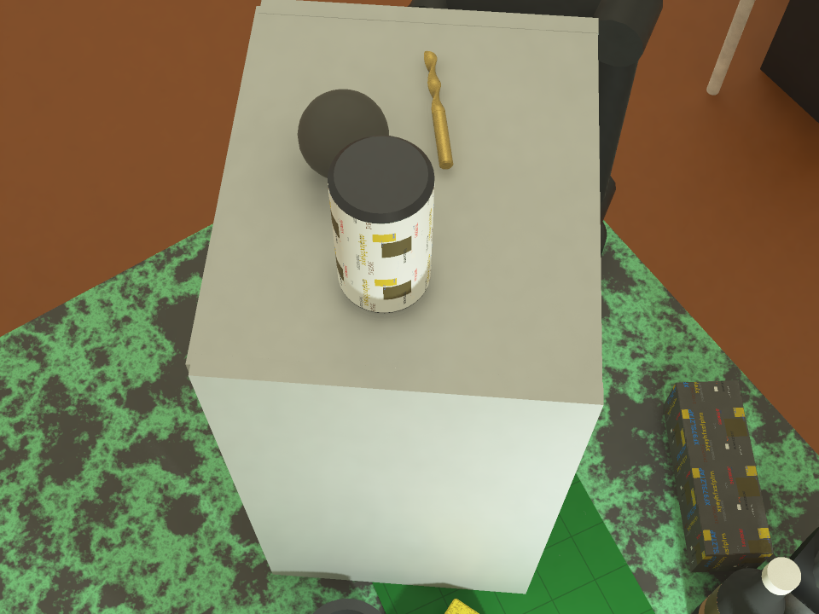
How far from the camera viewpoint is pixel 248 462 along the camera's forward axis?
856 millimetres

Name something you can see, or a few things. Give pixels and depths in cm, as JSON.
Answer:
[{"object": "can", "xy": [382, 222], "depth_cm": 63.3}]

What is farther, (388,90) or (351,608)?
(351,608)

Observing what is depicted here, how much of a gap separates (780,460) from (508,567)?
383 mm

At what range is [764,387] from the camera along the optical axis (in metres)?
2.014

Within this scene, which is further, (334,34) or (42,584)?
(42,584)

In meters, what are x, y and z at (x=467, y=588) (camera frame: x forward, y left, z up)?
(1.160, -0.064, -0.310)

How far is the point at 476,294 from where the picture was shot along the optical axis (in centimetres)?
74.5

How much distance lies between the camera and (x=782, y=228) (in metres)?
2.189

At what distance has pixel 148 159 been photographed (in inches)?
89.32

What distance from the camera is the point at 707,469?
1.158 m

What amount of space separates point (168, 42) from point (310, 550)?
1.668 metres

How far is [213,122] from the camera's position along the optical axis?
7.603ft

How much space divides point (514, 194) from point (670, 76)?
5.691 ft

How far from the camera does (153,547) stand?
1.186 m

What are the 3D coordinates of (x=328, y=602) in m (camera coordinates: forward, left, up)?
(1.109, 0.085, -0.311)

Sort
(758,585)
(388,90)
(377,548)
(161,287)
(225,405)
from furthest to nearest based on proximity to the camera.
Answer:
(161,287) → (377,548) → (758,585) → (388,90) → (225,405)

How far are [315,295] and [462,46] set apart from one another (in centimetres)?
25.7
